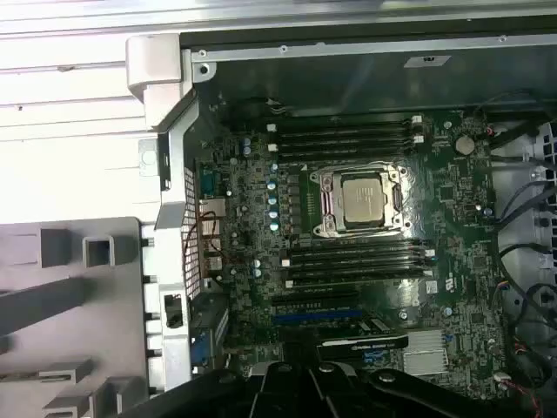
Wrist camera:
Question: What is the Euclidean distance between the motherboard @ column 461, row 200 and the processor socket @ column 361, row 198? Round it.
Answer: Just about 4 inches.

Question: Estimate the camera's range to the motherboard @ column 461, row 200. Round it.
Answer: Estimated at 14 inches.

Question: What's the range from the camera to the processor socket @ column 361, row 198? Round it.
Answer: Depth: 14 inches.

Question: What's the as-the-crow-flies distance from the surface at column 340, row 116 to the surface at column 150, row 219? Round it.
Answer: That's roughly 9 inches.

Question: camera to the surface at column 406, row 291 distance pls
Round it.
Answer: I'd estimate 14 inches.

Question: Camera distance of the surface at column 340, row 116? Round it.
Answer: Somewhere near 14 inches.

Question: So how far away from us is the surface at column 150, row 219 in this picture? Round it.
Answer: That's 15 inches.

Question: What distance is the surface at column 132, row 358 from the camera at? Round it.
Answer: Maybe 14 inches.

